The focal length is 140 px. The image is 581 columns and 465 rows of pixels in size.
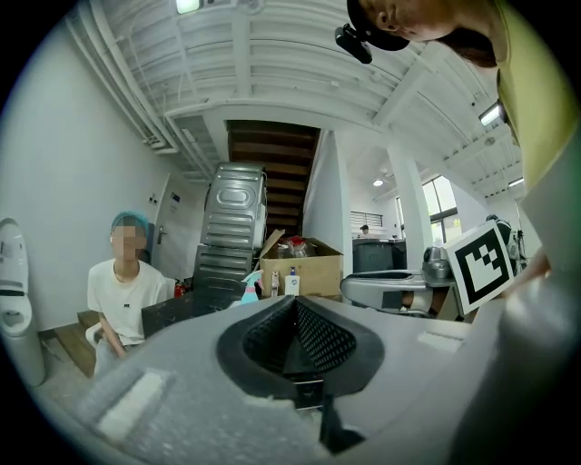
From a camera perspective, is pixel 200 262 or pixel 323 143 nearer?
pixel 200 262

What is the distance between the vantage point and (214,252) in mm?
1057

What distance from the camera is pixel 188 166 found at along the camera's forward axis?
7.755ft

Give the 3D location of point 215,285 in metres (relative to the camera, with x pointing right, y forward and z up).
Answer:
(-0.647, 1.012, -0.464)

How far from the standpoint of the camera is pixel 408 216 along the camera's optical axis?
1308 mm

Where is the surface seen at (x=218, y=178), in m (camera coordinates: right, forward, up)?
(-0.709, 1.164, 0.493)

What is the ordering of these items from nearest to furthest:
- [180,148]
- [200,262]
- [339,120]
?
1. [200,262]
2. [339,120]
3. [180,148]

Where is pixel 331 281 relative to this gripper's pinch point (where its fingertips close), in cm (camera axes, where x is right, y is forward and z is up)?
(25.9, 78.2, -29.8)

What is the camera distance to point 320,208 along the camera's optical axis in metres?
1.926

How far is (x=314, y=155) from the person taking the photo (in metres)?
1.855

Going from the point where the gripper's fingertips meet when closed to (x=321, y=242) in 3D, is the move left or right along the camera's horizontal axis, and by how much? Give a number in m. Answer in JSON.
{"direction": "right", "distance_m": 0.184}

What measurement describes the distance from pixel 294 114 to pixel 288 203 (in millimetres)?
1504

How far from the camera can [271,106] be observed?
3.870 feet

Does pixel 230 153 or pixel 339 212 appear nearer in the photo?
pixel 339 212

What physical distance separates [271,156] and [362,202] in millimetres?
7396

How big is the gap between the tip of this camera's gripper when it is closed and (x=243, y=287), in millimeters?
1110

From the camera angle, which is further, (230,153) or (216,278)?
(230,153)

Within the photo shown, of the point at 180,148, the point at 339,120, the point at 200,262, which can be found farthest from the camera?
the point at 180,148

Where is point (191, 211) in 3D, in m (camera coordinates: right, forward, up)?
(-2.493, 2.891, 0.468)

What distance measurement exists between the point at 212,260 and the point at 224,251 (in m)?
0.130

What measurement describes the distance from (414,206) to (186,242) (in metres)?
4.231

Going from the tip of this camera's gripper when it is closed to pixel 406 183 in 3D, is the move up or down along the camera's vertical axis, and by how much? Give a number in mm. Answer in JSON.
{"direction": "up", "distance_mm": 620}

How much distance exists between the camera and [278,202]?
240.7 centimetres

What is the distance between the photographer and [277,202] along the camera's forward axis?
7.935 feet

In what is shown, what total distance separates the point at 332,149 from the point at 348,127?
0.344m

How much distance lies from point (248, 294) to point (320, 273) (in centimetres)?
58.4

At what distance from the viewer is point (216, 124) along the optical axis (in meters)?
1.353
